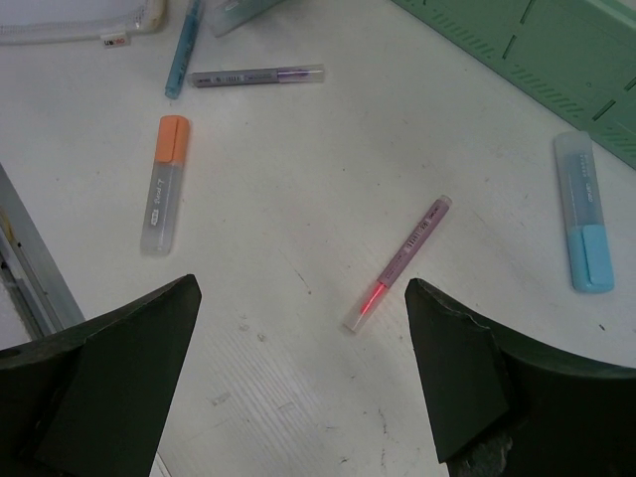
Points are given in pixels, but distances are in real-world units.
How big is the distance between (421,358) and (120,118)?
33.5cm

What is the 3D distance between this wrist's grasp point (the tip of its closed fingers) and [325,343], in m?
0.140

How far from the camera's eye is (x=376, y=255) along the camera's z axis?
28.9 cm

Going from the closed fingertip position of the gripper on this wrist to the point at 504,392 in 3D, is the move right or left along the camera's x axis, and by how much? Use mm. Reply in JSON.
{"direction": "right", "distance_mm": 42}

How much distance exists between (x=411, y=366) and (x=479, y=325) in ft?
0.604

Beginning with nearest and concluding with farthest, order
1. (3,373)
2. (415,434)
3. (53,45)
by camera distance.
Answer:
(3,373) < (415,434) < (53,45)

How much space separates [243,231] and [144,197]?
9.2cm

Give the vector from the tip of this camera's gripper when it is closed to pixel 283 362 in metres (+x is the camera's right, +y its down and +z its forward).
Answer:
(-0.018, 0.068, 0.129)

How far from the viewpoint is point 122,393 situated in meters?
0.094

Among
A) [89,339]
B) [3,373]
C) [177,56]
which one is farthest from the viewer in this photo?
[177,56]

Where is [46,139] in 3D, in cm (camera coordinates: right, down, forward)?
(-24.6, -9.5, 34.7)

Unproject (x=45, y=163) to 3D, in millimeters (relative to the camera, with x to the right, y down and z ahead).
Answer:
(-242, -72, 341)

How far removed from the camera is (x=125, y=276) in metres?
0.307

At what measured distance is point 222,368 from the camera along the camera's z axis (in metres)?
0.282

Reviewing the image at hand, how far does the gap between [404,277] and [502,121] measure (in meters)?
0.146

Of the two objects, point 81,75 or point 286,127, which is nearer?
point 286,127

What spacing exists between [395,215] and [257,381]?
0.158m

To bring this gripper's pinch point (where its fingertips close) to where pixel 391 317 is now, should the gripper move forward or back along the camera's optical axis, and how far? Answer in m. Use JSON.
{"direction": "forward", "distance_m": 0.128}

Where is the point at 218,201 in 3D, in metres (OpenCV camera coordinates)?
(-0.081, -0.035, 0.314)

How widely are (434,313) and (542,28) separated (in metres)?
0.243

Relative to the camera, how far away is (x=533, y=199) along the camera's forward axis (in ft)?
0.937

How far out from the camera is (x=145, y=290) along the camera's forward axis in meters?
0.303

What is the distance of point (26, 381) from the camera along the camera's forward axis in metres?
0.063

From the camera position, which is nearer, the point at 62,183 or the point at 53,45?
the point at 62,183

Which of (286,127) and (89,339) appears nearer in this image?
(89,339)

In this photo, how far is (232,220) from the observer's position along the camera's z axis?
30.8 cm

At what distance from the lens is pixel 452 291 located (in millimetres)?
277
